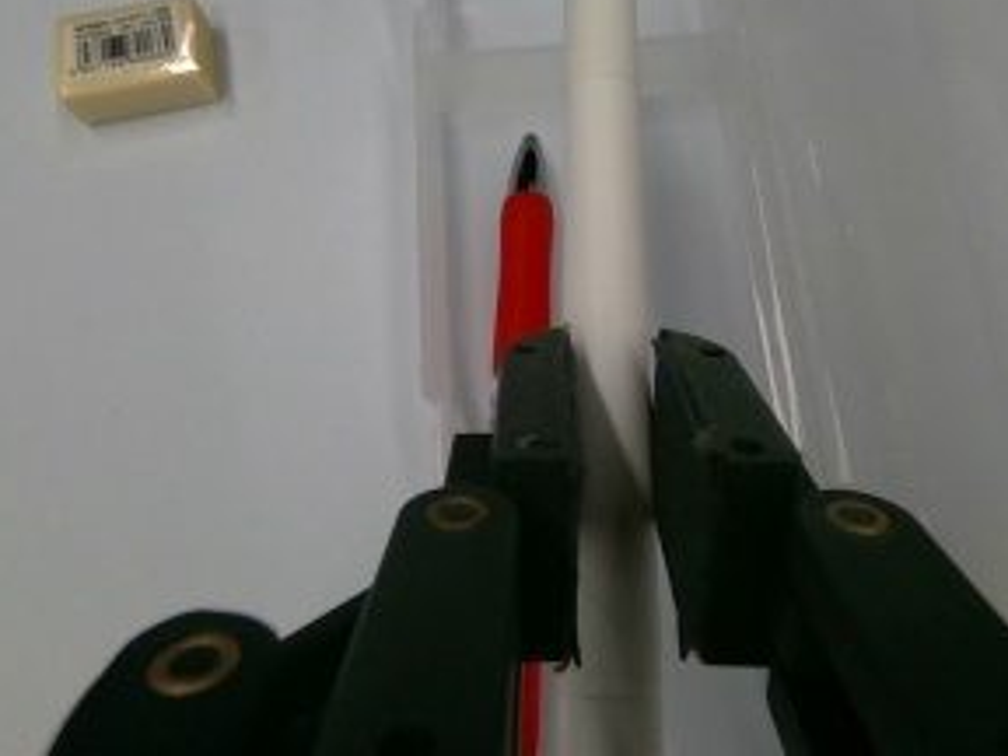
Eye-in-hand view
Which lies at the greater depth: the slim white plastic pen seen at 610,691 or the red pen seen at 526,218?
red pen
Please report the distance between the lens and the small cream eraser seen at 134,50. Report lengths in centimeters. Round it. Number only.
17
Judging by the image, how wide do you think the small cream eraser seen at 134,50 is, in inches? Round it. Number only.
1
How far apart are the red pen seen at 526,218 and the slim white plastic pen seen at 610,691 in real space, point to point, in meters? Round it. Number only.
0.10
